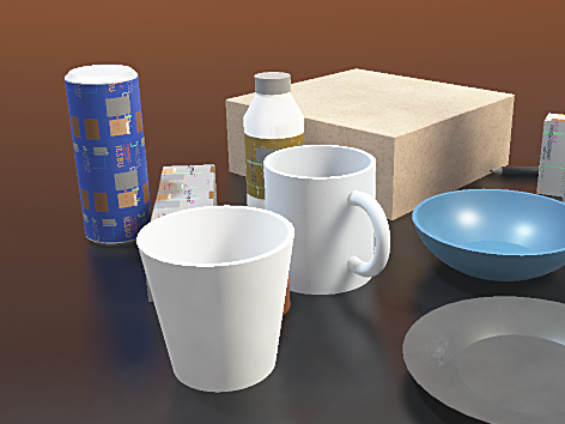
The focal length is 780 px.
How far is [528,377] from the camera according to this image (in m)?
0.428

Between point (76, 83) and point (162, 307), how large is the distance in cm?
23.1

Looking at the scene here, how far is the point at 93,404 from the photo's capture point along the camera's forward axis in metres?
0.428

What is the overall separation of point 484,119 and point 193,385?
427 millimetres

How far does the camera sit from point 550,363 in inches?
17.36

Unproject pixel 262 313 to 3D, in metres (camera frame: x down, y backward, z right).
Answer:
(0.054, -0.419, -0.010)

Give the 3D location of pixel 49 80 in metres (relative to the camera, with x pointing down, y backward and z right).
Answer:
(-0.199, -1.223, -0.353)

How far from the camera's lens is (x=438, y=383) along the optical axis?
1.351 feet

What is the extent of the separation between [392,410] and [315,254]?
0.144m

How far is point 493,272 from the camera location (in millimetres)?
521

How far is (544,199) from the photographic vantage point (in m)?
0.602

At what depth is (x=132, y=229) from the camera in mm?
623

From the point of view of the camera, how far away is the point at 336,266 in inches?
20.97

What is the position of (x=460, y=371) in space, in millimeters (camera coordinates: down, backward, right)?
(91, -436, 101)

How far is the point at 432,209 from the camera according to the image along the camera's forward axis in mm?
605

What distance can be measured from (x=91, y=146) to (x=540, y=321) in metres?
0.345
